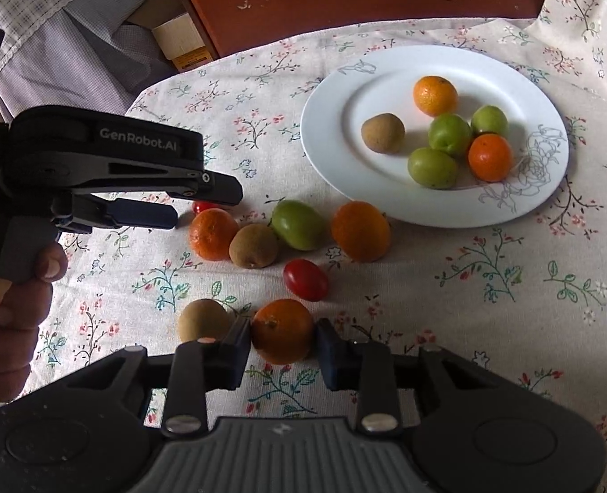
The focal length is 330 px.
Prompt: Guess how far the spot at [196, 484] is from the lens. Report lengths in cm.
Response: 4.0 centimeters

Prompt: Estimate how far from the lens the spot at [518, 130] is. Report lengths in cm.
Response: 19.6 centimeters

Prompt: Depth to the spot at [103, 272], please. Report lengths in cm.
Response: 23.6 centimeters

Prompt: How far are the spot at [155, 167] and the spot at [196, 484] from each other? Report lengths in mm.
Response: 113 millimeters

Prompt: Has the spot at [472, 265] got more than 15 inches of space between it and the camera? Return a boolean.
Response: False

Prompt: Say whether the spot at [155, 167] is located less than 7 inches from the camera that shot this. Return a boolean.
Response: True

